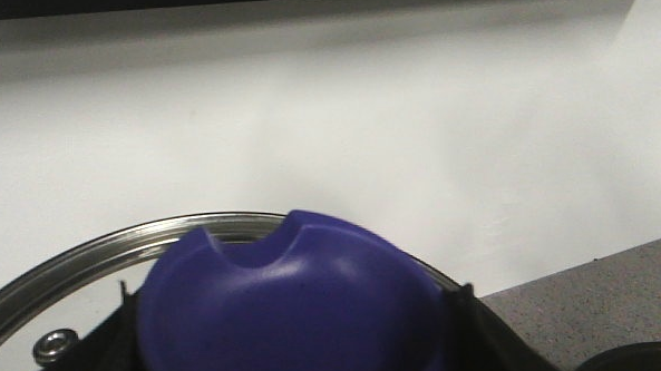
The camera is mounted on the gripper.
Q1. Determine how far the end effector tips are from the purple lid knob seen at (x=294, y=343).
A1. About 15 mm straight-line.

